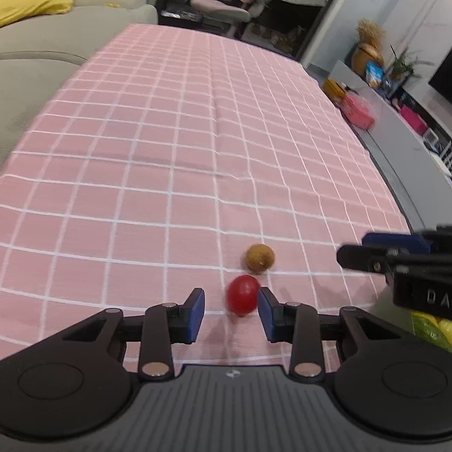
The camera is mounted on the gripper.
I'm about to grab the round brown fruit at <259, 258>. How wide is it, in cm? 2.6 cm
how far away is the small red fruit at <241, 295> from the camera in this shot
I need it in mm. 190 mm
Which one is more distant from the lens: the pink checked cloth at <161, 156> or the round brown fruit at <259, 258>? the pink checked cloth
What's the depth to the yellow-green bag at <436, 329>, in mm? 145 mm
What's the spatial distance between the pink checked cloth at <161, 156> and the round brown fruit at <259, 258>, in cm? 15.5 cm
